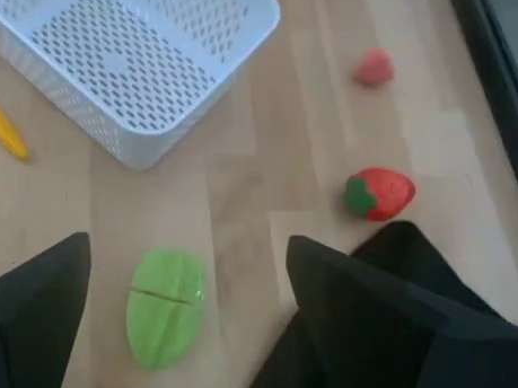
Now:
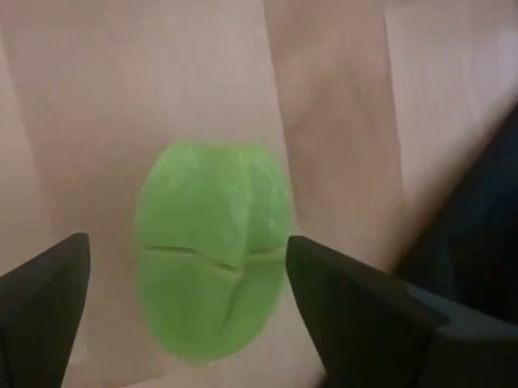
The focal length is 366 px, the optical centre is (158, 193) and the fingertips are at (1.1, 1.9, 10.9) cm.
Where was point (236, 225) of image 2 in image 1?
[173, 280]
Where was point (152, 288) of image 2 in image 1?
[132, 312]
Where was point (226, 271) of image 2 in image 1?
[167, 300]
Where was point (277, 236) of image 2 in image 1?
[200, 299]
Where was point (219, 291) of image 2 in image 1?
[163, 312]
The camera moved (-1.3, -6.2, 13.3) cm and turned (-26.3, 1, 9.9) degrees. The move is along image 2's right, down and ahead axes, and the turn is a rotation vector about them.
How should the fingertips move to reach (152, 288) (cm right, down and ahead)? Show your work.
Same point in image 1: (132, 312)
Lens distortion: small
Corrected for the turn = (132, 312) rotated by (26.3, -1, -9.9) degrees = (132, 144)
Disparity in y = 144 − 288 = -144 px
Pixels from centre = 144 − 193 = -49 px
Depth = (focal length × move down − pixels from centre × move ahead) ÷ disparity = (366 × (-6.2) − (-49) × 13.3) ÷ (-144) = (-2269.2 − (-651.7)) ÷ (-144) = -1617.5 ÷ (-144) = 11.2 cm
Right of the camera = (x − centre x) × depth ÷ focal length = (152 − 158) × 11.2 ÷ 366 = -0.2 cm
Down from the camera = (y − centre y) × depth ÷ focal length = (288 − 193) × 11.2 ÷ 366 = 2.9 cm
From the fingertips = (right, down, depth) − fingertips = (-0.2, 2.9, 11.2) − (1.1, 1.9, 10.9) = (-1.3, 1.0, 0.3) cm
Would the fingertips close on that exact spot? maybe
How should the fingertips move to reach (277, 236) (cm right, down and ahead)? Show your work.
Same point in image 1: (200, 299)
Lens distortion: small
Corrected for the turn = (200, 299) rotated by (26.3, -1, -9.9) degrees = (195, 120)
Disparity in y = 120 − 236 = -116 px
Pixels from centre = 120 − 193 = -73 px
Depth = (focal length × move down − pixels from centre × move ahead) ÷ disparity = (366 × (-6.2) − (-73) × 13.3) ÷ (-116) = (-2269.2 − (-970.9)) ÷ (-116) = -1298.3 ÷ (-116) = 11.2 cm
Right of the camera = (x − centre x) × depth ÷ focal length = (277 − 158) × 11.2 ÷ 366 = 3.6 cm
Down from the camera = (y − centre y) × depth ÷ focal length = (236 − 193) × 11.2 ÷ 366 = 1.3 cm
From the fingertips = (right, down, depth) − fingertips = (3.6, 1.3, 11.2) − (1.1, 1.9, 10.9) = (2.5, -0.6, 0.3) cm
Would the fingertips close on that exact spot? maybe
